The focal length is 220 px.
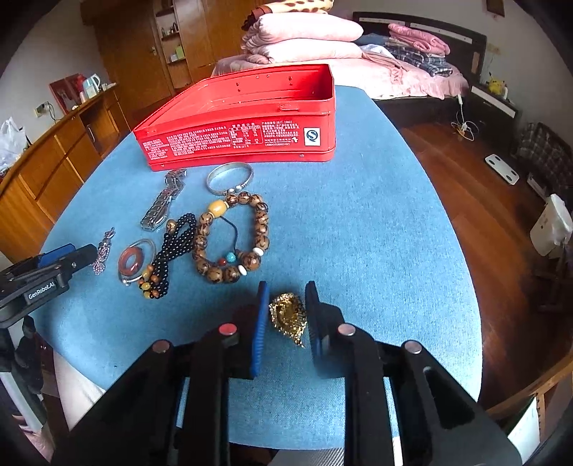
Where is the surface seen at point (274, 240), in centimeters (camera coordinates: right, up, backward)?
(-0.9, -0.4, -16.5)

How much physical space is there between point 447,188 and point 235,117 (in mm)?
1124

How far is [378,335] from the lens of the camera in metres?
0.115

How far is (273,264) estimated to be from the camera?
152 millimetres

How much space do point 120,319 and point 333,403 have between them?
0.169 metres

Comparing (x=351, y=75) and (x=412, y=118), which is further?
(x=412, y=118)

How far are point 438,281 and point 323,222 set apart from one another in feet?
0.330

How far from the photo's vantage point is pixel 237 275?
14.3 cm

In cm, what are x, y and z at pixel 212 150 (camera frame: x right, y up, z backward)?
(-8.3, 9.4, -22.3)

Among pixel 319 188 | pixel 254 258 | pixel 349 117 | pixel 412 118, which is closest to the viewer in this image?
pixel 254 258

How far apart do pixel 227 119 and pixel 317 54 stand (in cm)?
117.4

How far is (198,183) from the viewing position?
0.221m

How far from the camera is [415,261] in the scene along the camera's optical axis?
0.464ft

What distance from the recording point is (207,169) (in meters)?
0.237

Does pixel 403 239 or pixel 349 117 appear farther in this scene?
pixel 349 117

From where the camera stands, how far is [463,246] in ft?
2.248

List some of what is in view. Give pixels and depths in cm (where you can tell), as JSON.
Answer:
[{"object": "brown bead bracelet", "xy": [263, 229]}, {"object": "black bead strand", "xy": [176, 244]}, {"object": "gold ornament", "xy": [288, 315], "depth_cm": 12.1}, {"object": "silver bangle", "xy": [229, 177]}, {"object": "metal watch", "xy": [161, 204], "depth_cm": 19.7}]

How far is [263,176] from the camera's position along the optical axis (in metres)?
0.214
